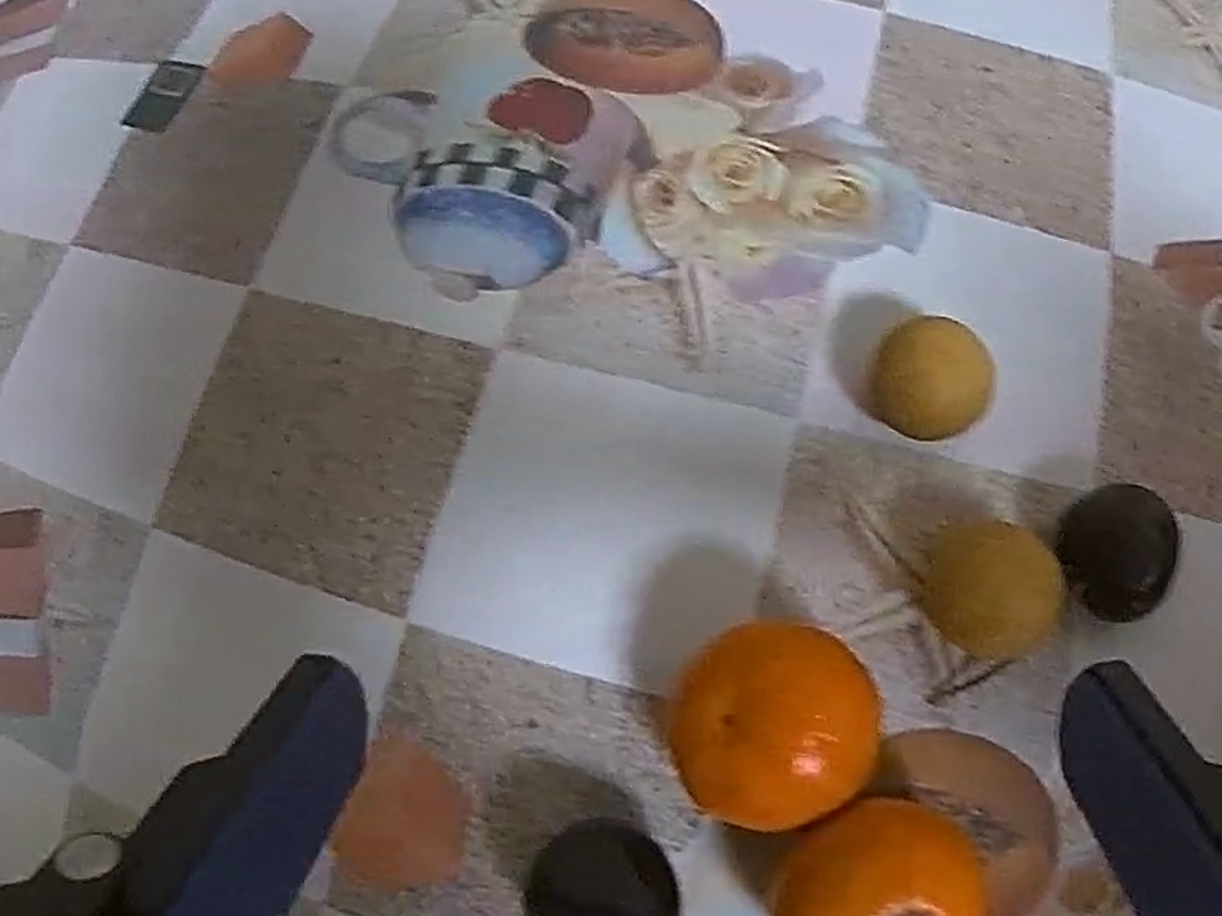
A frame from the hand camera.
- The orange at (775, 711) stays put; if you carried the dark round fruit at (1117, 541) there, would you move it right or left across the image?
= left
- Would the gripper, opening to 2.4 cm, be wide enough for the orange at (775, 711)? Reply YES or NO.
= NO.
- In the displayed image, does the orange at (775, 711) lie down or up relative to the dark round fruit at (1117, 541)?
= down
